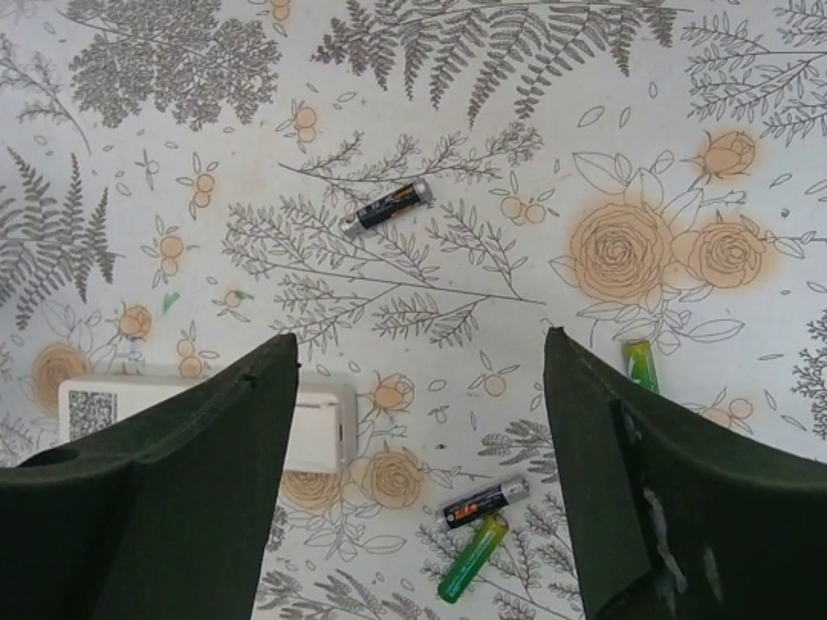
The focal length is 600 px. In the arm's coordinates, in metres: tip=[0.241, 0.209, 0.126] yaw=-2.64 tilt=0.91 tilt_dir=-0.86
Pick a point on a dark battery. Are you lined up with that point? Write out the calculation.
Dark battery: at (389, 205)
Going straight down, the gripper lands at: (491, 318)
Gap right in the picture ≈ -0.043 m
Gap up in the picture ≈ 0.049 m
Picture right, in the arm's axes = (cos(yaw), sin(yaw)) = (cos(-2.64), sin(-2.64)) = (-0.877, -0.481)
Picture up, in the arm's axes = (-sin(yaw), cos(yaw)) = (0.481, -0.877)
Move = gap right × picture right + gap up × picture up = -0.043 × (-0.877, -0.481) + 0.049 × (0.481, -0.877) = (0.061, -0.022) m
Goal = tip + move = (0.241, 0.209) + (0.061, -0.022) = (0.302, 0.187) m
Length of the move = √(0.061² + (-0.022)²) = 0.065 m
Lined up (within 0.02 m)? 0.065 ≥ 0.02, so no
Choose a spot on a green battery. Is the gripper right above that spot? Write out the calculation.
Green battery: at (641, 361)
Going straight down, the gripper lands at: (491, 318)
Gap right in the picture ≈ 0.061 m
Gap up in the picture ≈ -0.015 m
Picture right, in the arm's axes = (cos(yaw), sin(yaw)) = (cos(-2.64), sin(-2.64)) = (-0.877, -0.481)
Picture up, in the arm's axes = (-sin(yaw), cos(yaw)) = (0.481, -0.877)
Move = gap right × picture right + gap up × picture up = 0.061 × (-0.877, -0.481) + (-0.015) × (0.481, -0.877) = (-0.061, -0.016) m
Goal = tip + move = (0.241, 0.209) + (-0.061, -0.016) = (0.180, 0.193) m
Length of the move = √((-0.061)² + (-0.016)²) = 0.063 m
Lined up (within 0.02 m)? 0.063 ≥ 0.02, so no
